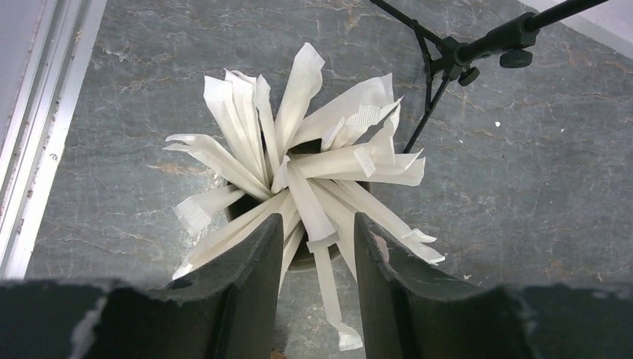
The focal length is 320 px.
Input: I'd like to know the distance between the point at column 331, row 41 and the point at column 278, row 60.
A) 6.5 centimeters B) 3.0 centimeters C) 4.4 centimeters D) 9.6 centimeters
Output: A
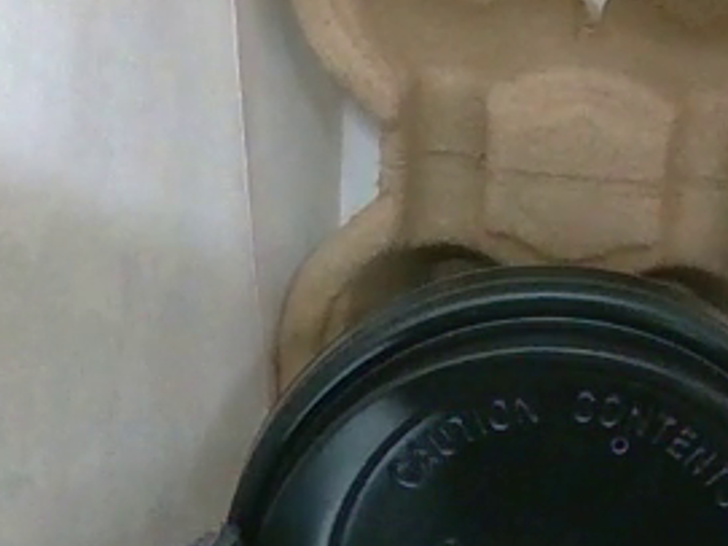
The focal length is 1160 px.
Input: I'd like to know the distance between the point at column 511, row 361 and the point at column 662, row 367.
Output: 1.8 centimeters
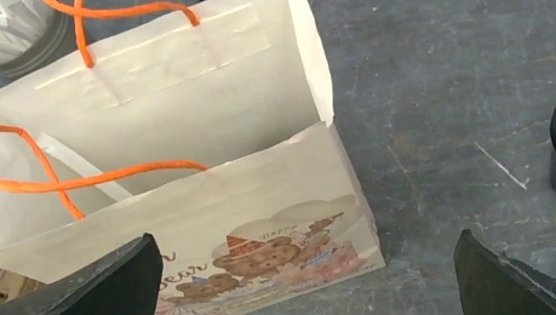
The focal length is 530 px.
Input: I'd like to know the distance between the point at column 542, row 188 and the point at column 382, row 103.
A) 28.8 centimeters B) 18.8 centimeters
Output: B
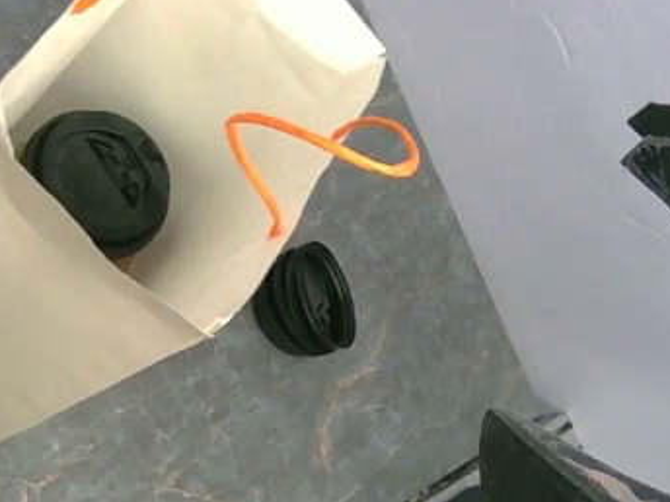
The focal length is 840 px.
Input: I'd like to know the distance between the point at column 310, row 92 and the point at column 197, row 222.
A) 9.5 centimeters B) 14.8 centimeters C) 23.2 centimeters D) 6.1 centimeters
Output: A
